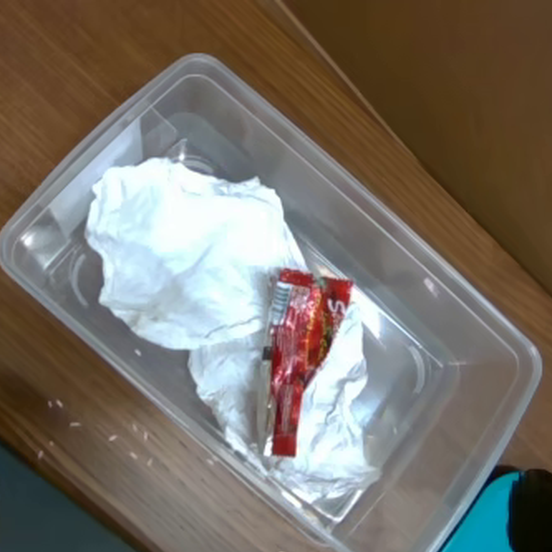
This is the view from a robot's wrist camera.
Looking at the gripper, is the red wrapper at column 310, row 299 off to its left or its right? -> right
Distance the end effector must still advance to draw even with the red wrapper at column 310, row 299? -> 29.0 centimeters
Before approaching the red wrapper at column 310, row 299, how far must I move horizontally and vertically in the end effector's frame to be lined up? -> right by 4.1 centimeters, down by 10.4 centimeters
